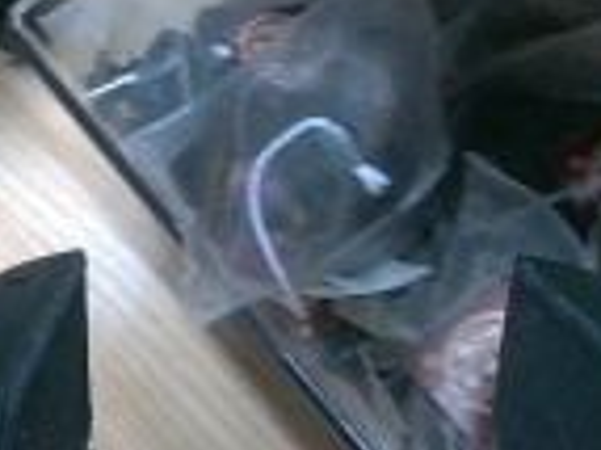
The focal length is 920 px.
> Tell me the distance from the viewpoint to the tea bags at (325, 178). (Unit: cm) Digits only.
13.1
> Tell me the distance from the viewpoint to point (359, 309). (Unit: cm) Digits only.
14.4
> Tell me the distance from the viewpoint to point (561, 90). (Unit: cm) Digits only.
14.9
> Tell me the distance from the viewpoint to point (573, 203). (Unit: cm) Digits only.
13.5
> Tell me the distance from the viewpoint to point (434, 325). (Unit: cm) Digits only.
13.0
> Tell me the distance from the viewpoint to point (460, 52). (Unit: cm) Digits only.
15.4
